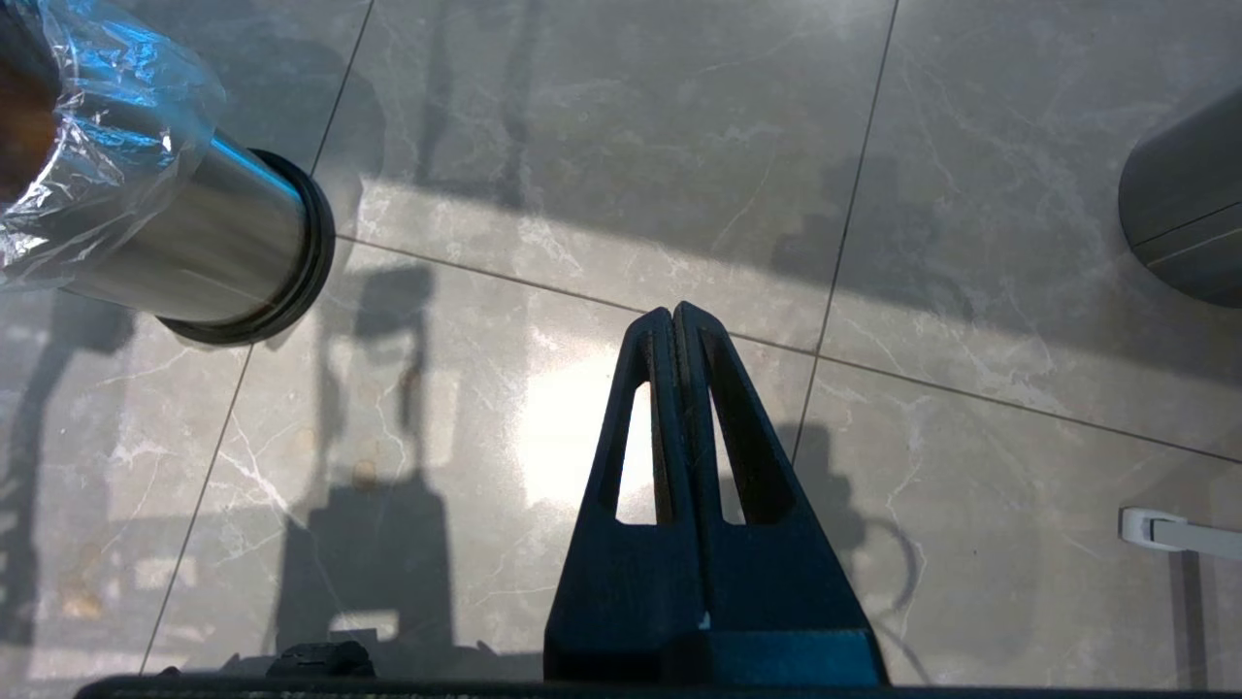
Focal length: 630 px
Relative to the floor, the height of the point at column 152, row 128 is 25.6 cm.
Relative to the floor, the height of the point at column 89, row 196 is 27.4 cm.
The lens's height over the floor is 64.0 cm.
